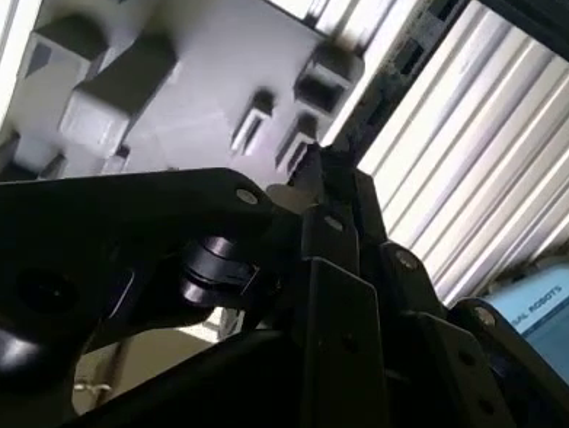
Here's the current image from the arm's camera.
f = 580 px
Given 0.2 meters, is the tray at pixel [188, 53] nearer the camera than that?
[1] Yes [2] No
2
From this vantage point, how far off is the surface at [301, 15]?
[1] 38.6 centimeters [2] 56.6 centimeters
1
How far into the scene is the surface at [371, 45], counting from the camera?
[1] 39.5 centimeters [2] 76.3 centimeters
1
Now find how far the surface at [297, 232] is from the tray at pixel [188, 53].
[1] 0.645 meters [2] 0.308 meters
2
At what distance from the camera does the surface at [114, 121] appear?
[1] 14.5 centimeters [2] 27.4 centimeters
2
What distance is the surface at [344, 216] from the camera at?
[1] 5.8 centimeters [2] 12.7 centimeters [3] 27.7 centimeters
2
